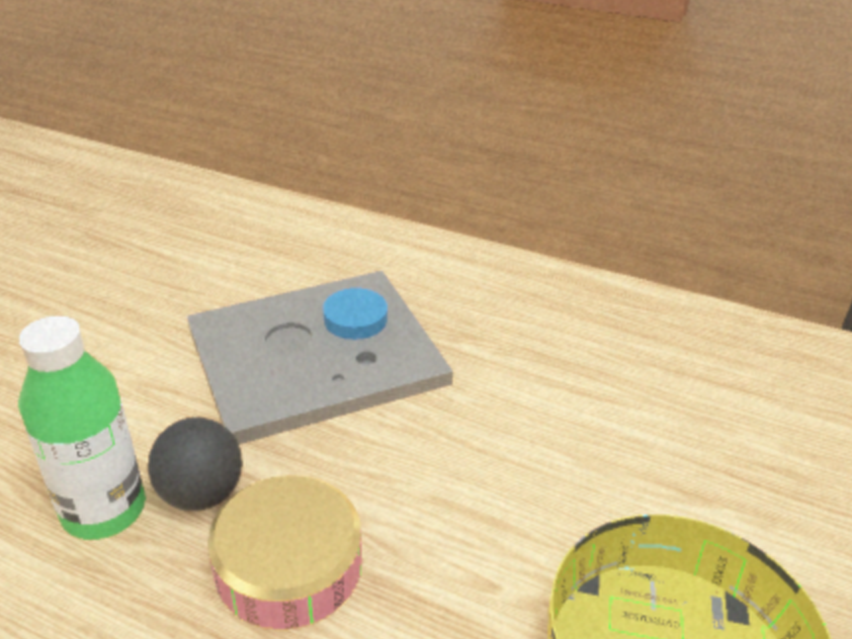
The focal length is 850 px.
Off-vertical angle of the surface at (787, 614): 6 deg
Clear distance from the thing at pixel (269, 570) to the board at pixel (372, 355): 2.5 in
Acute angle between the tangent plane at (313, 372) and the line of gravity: 90 deg
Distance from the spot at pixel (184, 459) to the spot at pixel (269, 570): 3.4 in
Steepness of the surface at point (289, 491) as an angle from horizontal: 0 deg
